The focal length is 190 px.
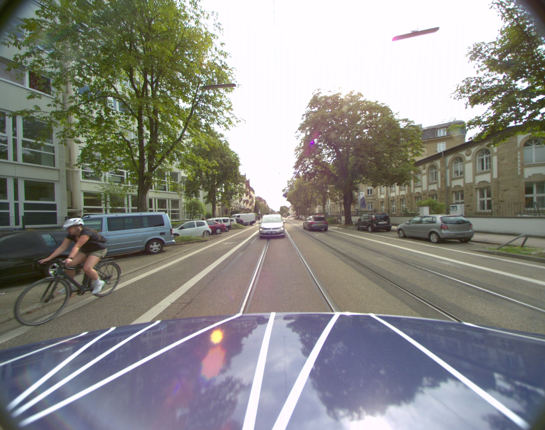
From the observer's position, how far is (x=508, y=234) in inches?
415

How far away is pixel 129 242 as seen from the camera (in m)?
8.12

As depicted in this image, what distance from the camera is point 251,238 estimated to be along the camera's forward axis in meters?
14.7

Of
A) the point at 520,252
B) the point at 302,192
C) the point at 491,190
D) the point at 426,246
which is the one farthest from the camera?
the point at 302,192

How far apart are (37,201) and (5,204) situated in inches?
93.2

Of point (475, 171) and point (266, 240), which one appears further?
point (475, 171)

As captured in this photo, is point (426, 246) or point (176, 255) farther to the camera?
point (426, 246)

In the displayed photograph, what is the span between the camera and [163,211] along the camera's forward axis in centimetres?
2817

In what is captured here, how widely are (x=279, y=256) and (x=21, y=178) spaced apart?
1566cm

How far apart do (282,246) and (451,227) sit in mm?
8132

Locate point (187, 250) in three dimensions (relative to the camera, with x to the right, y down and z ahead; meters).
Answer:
(-4.64, 1.79, 10.33)

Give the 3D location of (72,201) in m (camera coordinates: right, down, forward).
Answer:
(-17.10, -1.35, 16.31)

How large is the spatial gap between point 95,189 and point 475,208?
1380 inches

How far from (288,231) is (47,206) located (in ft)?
58.3

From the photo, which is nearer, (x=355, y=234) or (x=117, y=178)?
(x=355, y=234)

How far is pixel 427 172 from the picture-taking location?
78.4 feet

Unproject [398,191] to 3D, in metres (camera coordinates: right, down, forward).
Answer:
(19.32, -4.00, 29.58)

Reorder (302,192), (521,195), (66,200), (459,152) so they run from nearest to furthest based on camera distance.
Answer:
(66,200)
(521,195)
(459,152)
(302,192)

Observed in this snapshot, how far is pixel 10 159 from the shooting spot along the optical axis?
10788mm

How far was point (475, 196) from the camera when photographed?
1813 centimetres

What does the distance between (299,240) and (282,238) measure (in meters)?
1.36

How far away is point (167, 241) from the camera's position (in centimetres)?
914

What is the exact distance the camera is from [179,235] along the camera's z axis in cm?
1403
